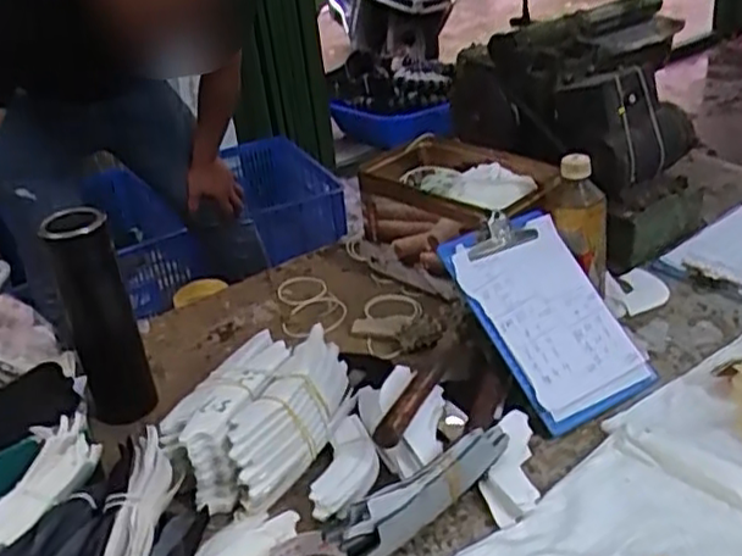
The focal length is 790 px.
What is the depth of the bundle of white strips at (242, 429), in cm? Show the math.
Endpoints: (196, 500), (346, 363)
True size ≈ 19.6 cm
Size in pixels = sqrt((346 - 196)^2 + (500 - 363)^2) = 203 px
Distance from the camera = focal length * true size / size in pixels = 790 * 19.6 / 203 = 76.3 cm
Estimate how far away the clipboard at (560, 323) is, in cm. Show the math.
Endpoints: (474, 232), (592, 419)
True size ≈ 22.9 cm
Size in pixels = sqrt((592 - 474)^2 + (419 - 232)^2) = 221 px
Distance from the camera = focal length * true size / size in pixels = 790 * 22.9 / 221 = 81.9 cm
